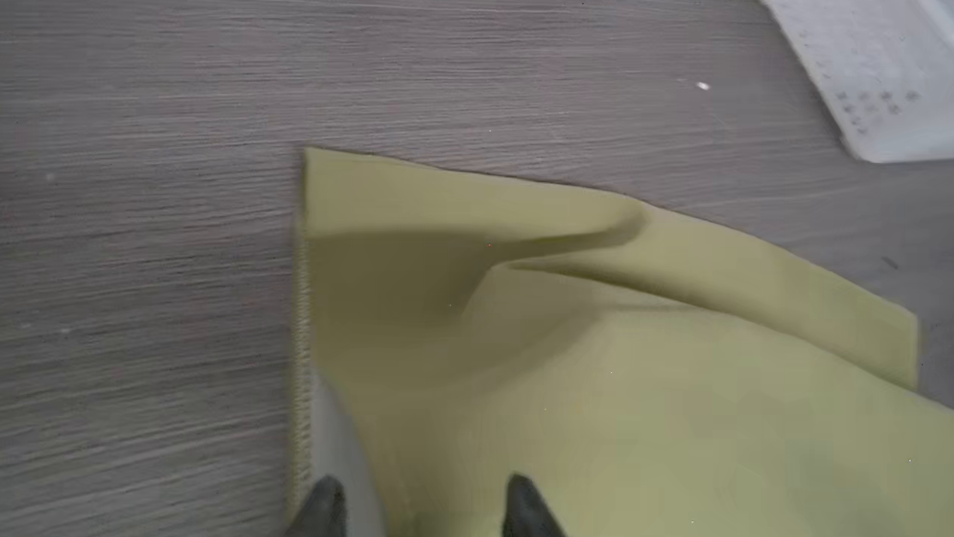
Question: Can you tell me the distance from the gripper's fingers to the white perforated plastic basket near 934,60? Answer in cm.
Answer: approx. 44.5cm

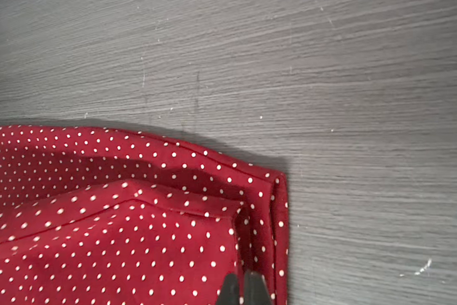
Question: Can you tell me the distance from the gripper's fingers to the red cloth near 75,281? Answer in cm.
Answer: approx. 22.2cm

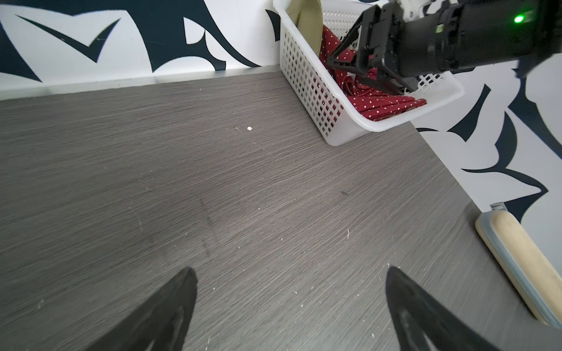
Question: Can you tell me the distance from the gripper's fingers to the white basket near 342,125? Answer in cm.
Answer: approx. 23.3cm

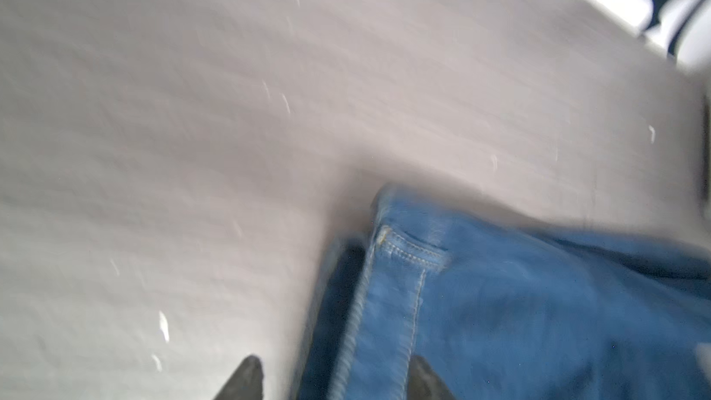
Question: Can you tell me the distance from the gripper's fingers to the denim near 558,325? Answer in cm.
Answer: approx. 24.2cm

